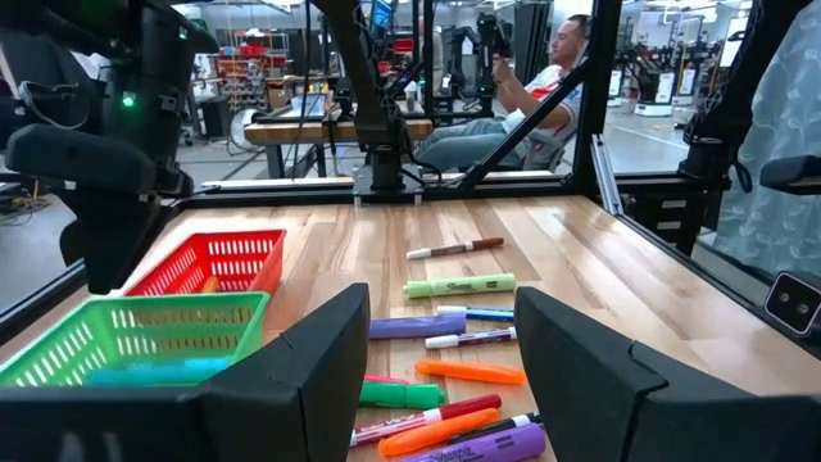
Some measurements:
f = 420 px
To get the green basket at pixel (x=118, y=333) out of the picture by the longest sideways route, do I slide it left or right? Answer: right
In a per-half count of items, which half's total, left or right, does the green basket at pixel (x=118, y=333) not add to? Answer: right
